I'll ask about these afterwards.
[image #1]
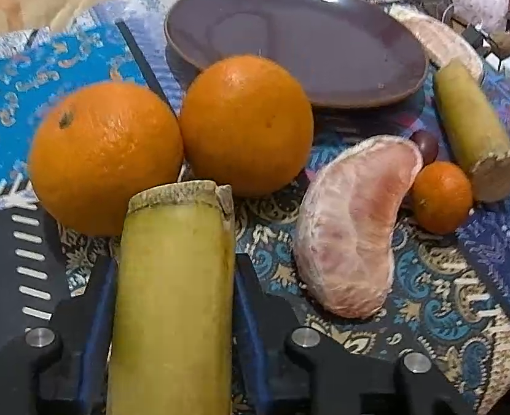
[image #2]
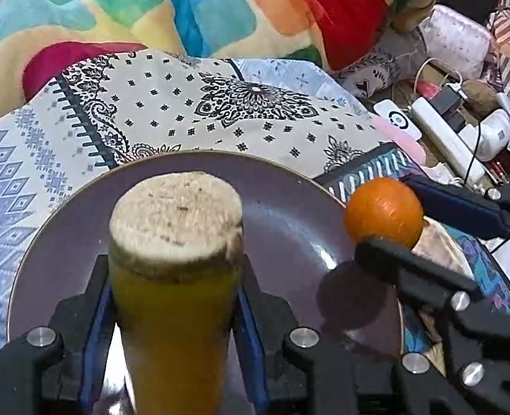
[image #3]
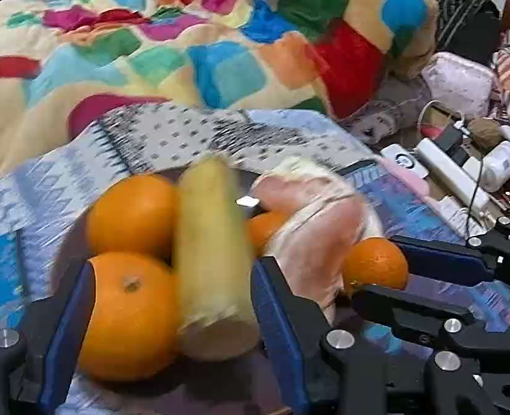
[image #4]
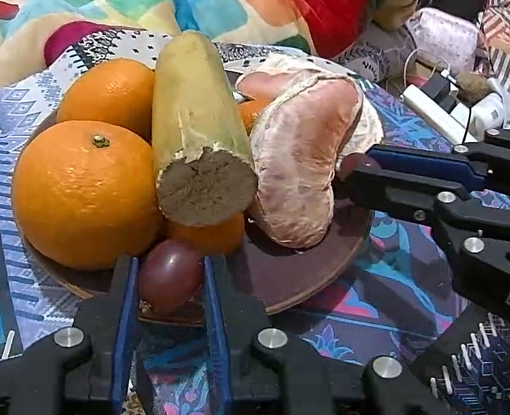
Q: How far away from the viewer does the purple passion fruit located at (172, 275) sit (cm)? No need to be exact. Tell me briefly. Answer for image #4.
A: It's roughly 12 centimeters from the lens.
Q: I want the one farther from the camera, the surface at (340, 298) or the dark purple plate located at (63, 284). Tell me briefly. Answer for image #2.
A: The surface at (340, 298), I'd say.
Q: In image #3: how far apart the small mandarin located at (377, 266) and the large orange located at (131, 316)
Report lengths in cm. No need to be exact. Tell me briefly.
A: About 11 centimeters apart.
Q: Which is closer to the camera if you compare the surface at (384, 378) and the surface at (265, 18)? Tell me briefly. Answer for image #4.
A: It looks like the surface at (384, 378) is nearer.
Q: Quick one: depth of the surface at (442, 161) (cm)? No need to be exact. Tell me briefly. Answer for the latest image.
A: The camera is 15 centimeters from the surface at (442, 161).
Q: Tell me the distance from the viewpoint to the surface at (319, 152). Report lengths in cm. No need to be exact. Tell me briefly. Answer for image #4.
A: The surface at (319, 152) sits about 18 centimeters away.
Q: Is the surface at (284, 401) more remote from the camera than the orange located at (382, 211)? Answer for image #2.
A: No
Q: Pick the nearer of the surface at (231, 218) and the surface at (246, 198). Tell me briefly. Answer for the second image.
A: Pretty sure it's the surface at (231, 218).
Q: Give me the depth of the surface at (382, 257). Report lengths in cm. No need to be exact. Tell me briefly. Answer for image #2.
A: Depth: 14 centimeters.
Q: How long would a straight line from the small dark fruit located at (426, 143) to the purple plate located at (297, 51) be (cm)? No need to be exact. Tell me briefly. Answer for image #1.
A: Close to 12 centimeters.
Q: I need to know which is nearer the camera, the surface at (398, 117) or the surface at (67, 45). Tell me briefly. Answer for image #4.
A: Closer: the surface at (398, 117)
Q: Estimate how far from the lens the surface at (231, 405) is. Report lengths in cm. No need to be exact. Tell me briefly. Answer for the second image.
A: It's 16 centimeters away.
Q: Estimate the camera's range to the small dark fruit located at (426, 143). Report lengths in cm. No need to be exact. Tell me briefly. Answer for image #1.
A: 20 centimeters or so.
